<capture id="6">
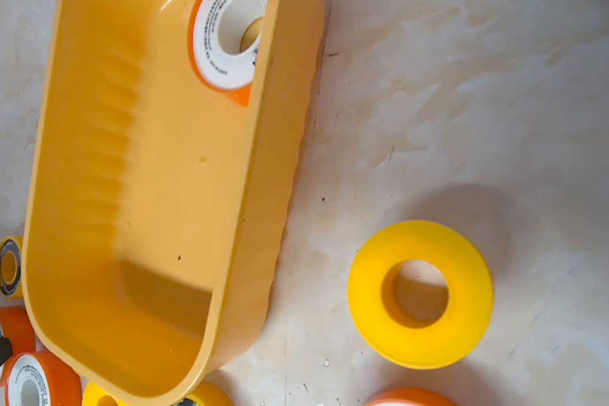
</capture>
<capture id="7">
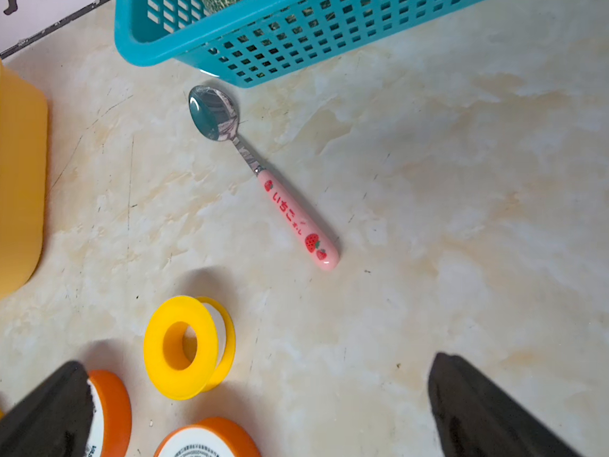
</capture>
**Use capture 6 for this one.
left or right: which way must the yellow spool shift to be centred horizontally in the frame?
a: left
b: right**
a

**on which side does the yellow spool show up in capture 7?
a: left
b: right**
a

